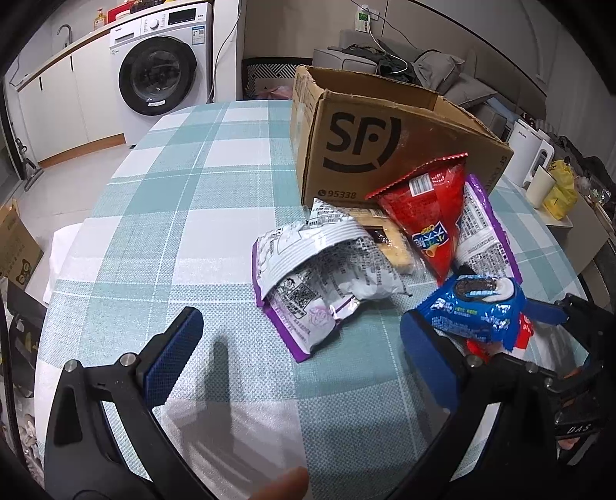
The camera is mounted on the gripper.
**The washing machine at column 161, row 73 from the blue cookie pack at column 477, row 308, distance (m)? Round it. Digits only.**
1.74

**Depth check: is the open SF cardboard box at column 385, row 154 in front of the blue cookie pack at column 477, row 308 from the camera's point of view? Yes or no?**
no

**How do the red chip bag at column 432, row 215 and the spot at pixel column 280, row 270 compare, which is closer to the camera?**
spot at pixel column 280, row 270

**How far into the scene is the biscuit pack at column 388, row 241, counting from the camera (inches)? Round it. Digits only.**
7

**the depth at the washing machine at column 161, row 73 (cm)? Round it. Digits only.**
100

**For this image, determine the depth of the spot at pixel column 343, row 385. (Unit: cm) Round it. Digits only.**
13

